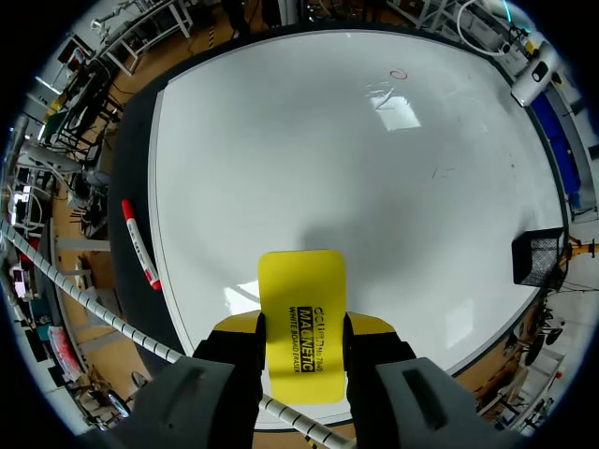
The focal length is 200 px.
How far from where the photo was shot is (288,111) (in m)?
0.199

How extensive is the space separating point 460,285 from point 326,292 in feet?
0.607

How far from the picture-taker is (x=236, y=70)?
0.696 ft

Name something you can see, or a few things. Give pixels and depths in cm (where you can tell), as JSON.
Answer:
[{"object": "black mesh basket", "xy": [536, 258]}, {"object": "eraser", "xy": [301, 290], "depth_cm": 10.8}, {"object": "red marker", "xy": [140, 245], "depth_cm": 19.1}]

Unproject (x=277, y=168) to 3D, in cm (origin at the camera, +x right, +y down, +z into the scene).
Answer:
(-2.7, -6.1, 19.3)

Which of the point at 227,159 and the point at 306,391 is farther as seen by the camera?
the point at 227,159

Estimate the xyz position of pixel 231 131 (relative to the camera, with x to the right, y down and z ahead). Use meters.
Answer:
(-0.085, -0.115, 0.200)

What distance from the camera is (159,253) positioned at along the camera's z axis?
0.625 feet

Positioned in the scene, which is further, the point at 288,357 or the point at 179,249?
the point at 179,249

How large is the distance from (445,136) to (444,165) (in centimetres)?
4.8

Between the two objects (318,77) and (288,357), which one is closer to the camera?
(288,357)

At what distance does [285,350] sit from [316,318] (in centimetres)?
2.8

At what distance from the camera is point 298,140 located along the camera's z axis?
0.639 ft

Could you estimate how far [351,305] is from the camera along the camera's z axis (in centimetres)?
17.7

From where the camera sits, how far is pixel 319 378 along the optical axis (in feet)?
0.319

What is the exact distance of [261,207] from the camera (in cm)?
18.9

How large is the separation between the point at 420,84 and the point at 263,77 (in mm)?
232

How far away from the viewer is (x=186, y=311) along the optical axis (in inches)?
7.19
